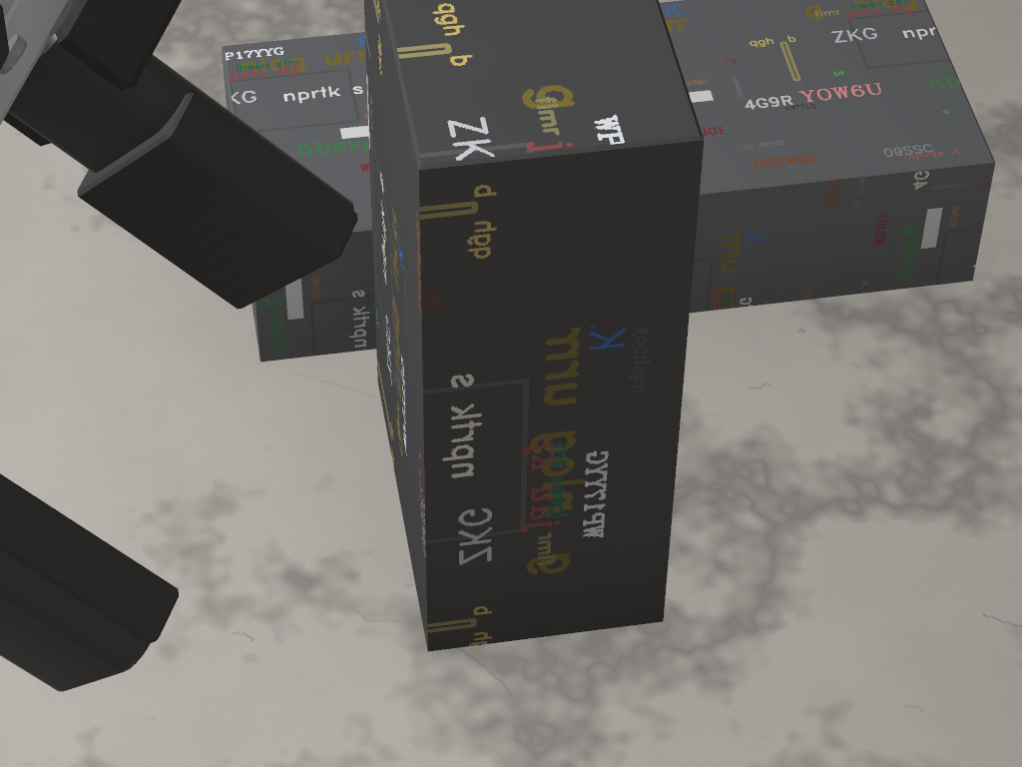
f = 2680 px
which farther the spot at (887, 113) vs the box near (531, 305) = the spot at (887, 113)
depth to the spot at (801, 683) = 674 mm
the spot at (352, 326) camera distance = 743 mm
